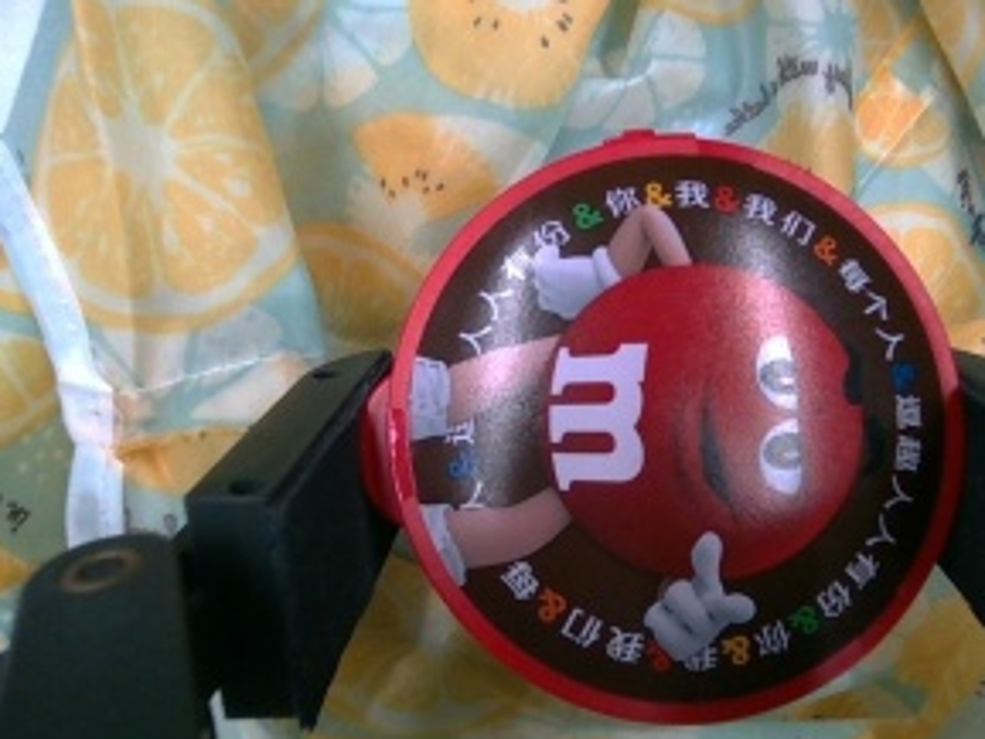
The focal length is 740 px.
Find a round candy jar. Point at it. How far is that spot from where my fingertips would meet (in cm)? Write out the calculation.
Where the fingertips would meet: pixel (646, 383), depth ≈ 11.2 cm
Round candy jar: pixel (669, 427), depth ≈ 8.1 cm
Ahead = object depth - fingertip depth = 8.1 - 11.2 = -3.1 cm
Right of the fingertips ≈ 0.0 cm
Down from the fingertips ≈ 0.3 cm
Total distance = √(ahead² + right² + down²) = √((-3.1)² + 0.0² + 0.3²) = 3.1 cm
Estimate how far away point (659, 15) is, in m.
0.16
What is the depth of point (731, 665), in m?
0.08
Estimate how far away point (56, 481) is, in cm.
12.0
